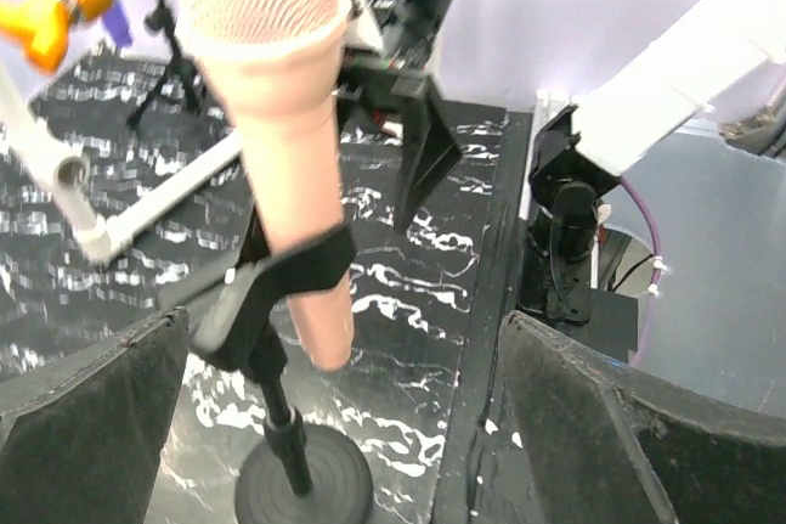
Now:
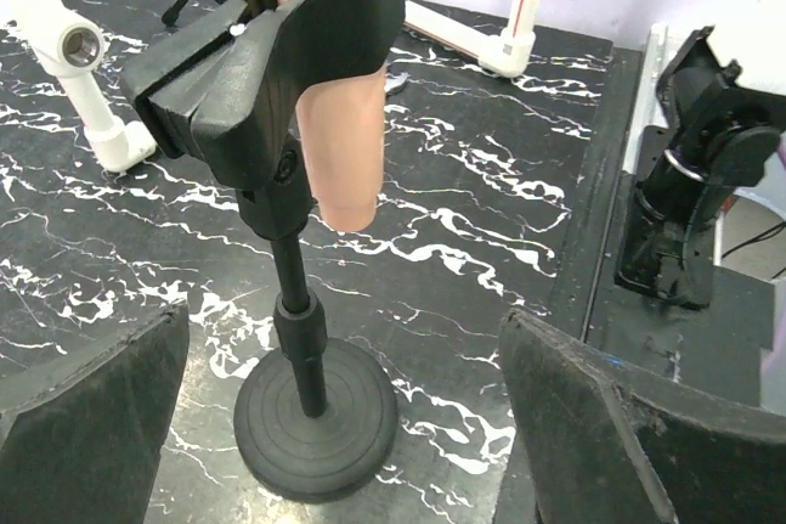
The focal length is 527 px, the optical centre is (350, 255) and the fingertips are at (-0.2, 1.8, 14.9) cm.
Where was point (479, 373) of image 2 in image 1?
[413, 397]
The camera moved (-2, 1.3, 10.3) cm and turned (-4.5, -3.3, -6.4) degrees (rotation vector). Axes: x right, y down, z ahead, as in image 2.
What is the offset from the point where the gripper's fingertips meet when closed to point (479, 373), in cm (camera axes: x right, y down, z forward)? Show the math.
In image 1: (413, 397)
Lens distortion: small
Without the rotation = (413, 397) rotated by (4.5, 3.3, 6.4) degrees = (429, 362)
Parallax in x = 429 - 479 = -50 px
Pixels from centre = 429 - 350 = 79 px
Depth = (focal length * move right - pixels from centre * move ahead) / parallax = (527 * (-2) - 79 * 10.3) / (-50) = (-1054 - 813.7) / (-50) = -1867.7 / (-50) = 37.4 cm
Right of the camera = (x - centre x) * depth / focal length = (479 - 350) * 37.4 / 527 = 9.2 cm
Down from the camera = (y - centre y) * depth / focal length = (373 - 255) * 37.4 / 527 = 8.4 cm
From the fingertips = (right, down, depth) - fingertips = (9.2, 8.4, 37.4) - (-0.2, 1.8, 14.9) = (9.4, 6.6, 22.5) cm
Between the fingers? no
